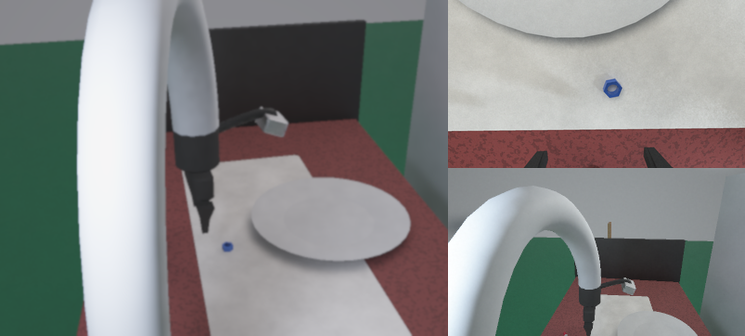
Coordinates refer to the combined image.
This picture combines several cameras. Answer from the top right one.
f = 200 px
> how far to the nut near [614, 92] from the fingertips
Roughly 2.4in
